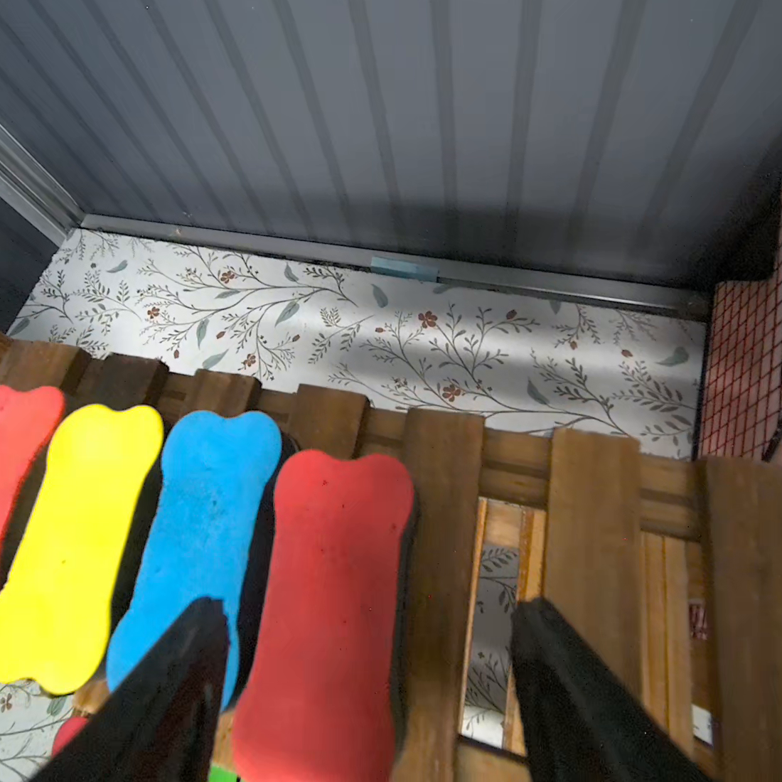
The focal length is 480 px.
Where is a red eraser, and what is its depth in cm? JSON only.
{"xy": [311, 718], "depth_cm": 10.7}
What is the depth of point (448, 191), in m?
0.421
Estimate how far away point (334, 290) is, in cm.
51.7
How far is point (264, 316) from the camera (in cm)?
52.1
